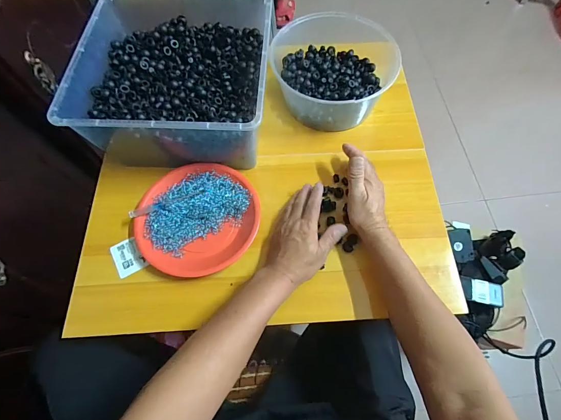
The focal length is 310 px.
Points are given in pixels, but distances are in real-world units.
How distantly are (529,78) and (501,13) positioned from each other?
1.315 feet

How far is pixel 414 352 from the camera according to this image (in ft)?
1.20

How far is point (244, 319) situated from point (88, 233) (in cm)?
32.5

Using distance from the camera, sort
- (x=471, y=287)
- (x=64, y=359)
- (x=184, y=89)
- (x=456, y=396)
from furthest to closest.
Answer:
(x=471, y=287)
(x=184, y=89)
(x=64, y=359)
(x=456, y=396)

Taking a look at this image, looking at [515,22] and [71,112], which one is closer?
[71,112]

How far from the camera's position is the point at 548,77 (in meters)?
1.47

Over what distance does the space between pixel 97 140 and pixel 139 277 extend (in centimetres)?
22.7

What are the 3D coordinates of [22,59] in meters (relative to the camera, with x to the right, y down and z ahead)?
(-0.436, -0.255, 0.558)

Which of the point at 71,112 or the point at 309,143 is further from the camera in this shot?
the point at 309,143

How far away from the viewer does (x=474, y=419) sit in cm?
29.4

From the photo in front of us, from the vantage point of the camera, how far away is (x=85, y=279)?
488mm

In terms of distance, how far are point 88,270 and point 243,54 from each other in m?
0.47

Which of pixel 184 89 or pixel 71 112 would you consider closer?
pixel 71 112

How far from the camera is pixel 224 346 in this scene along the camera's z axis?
34.8cm

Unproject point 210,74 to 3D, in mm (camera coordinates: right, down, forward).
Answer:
(-129, -252, 592)

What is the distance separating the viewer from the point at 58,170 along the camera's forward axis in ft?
2.21

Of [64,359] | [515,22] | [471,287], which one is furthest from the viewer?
[515,22]

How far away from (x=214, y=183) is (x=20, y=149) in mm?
371

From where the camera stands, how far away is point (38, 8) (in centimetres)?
63.0

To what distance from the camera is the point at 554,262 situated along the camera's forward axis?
109.4 centimetres

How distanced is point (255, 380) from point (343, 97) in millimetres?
559

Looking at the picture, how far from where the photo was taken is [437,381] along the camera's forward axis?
1.086 feet

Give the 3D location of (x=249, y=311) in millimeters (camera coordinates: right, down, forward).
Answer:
(-37, 125, 382)
